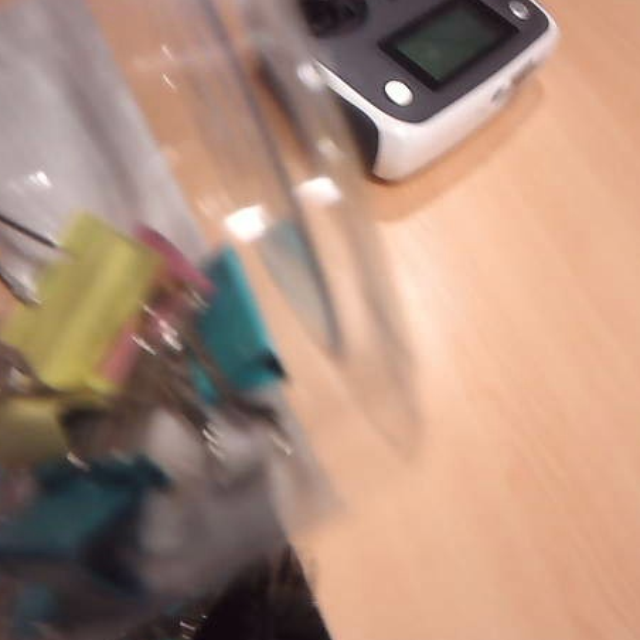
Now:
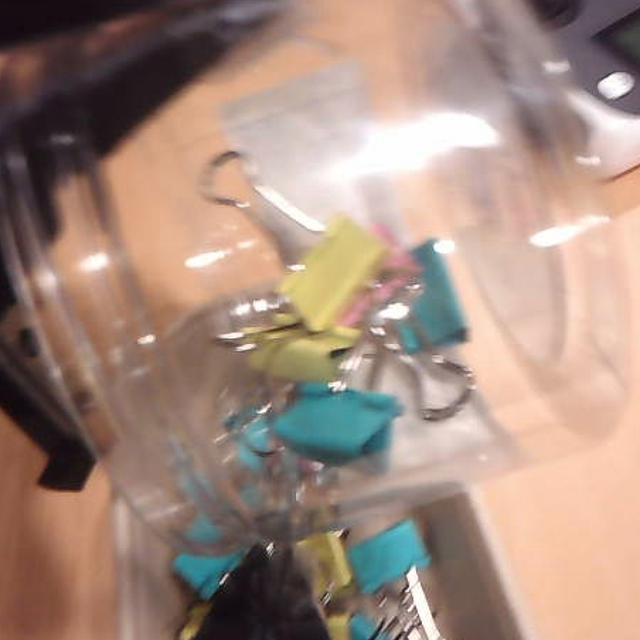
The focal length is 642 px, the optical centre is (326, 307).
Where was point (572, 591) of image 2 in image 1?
[369, 580]
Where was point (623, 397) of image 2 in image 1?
[412, 388]
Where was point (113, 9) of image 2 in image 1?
moved
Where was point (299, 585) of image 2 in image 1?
on the gripper
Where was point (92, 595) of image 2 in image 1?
out of view
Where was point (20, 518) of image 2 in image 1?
out of view
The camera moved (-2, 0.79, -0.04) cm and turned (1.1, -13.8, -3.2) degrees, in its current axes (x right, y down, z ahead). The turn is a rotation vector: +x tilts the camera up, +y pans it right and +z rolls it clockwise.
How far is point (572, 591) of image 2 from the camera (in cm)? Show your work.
In image 1: (369, 580)
Lens distortion: small
Corrected for the turn = (369, 580) rotated by (-1.1, 13.8, 3.2) degrees = (514, 614)
Shift in x = 514 − 572 = -58 px
Pixels from centre = 514 − 326 = 188 px
Depth = (focal length × move right − pixels from centre × move ahead) ÷ shift = (642 × (-2) − 188 × (-0.04)) ÷ (-58) = (-1284 − (-7.52)) ÷ (-58) = -1276.48 ÷ (-58) = 22.0 cm
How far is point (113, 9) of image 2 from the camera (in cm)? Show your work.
In image 1: it moved, so can't triangulate
Estimated depth ≈ 8.9 cm
